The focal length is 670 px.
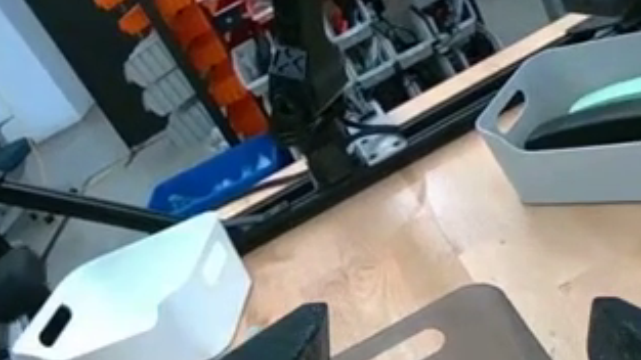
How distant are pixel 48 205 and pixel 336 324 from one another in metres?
0.347

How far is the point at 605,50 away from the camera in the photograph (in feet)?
1.859

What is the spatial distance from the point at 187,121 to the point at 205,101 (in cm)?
19.6

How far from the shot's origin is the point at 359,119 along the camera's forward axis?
2.759 ft

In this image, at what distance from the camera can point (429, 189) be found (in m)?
0.682

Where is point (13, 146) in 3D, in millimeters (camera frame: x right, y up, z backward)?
(-2077, 222, -4781)

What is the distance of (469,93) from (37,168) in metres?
4.423

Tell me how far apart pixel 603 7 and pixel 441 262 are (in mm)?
240

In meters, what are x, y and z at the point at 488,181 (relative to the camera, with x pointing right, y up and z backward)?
(0.164, -0.001, -0.631)

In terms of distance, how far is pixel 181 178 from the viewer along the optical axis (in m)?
2.543

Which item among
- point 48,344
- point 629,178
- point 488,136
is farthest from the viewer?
point 48,344

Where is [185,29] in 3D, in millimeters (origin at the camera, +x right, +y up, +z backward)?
(-516, 584, -2688)

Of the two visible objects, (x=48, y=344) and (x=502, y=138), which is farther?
(x=48, y=344)

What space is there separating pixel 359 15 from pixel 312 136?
1703mm

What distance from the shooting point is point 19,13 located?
4.622m

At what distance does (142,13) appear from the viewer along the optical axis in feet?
8.808

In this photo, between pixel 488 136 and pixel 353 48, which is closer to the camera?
pixel 488 136

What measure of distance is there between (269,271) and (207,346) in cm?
12.7

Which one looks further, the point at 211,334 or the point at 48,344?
the point at 48,344

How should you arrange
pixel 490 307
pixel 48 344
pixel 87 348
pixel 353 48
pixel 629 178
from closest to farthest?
pixel 490 307, pixel 629 178, pixel 87 348, pixel 48 344, pixel 353 48

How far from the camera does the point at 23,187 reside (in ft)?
2.337

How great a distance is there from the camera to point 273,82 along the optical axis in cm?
70.1

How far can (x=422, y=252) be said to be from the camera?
1.917ft
